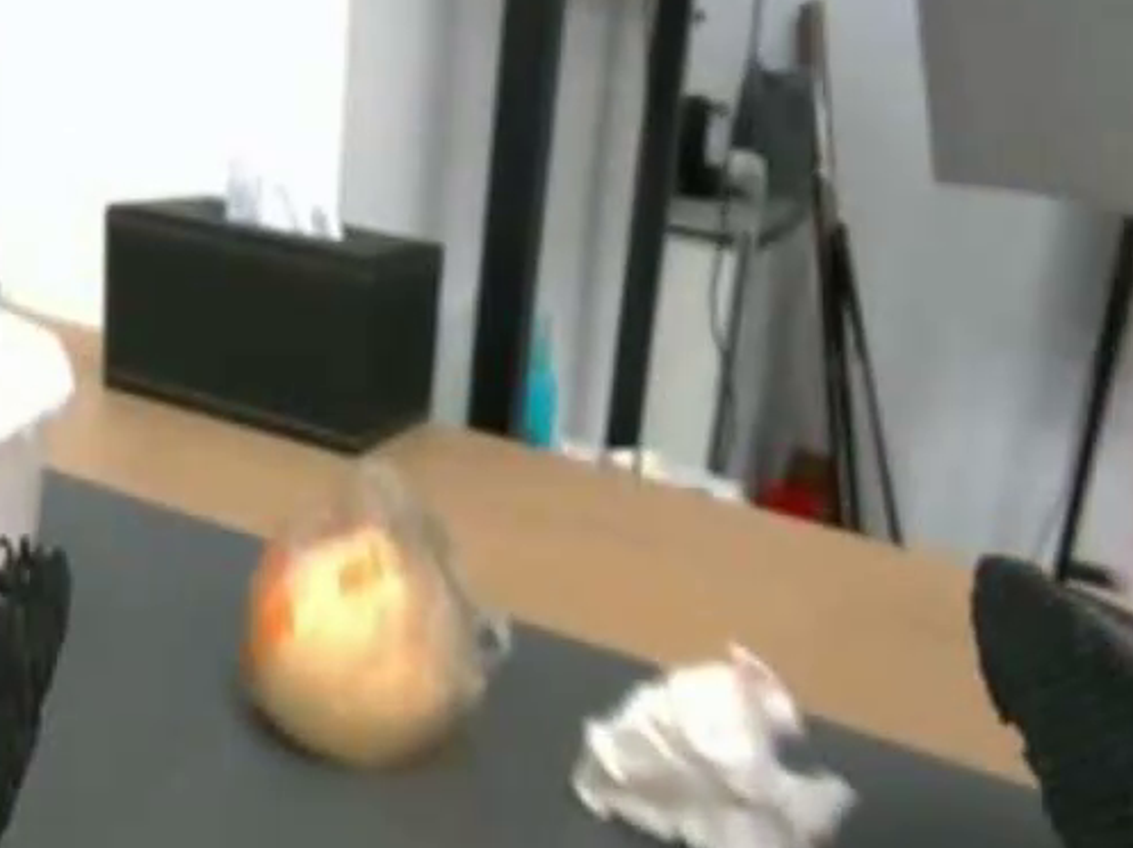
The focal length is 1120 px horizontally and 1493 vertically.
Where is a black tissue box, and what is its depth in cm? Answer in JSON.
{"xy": [292, 333], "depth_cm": 73.5}
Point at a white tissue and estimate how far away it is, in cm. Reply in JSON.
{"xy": [687, 767], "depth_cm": 37.1}
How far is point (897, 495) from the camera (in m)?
2.773
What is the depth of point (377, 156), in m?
0.853
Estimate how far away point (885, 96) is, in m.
2.611
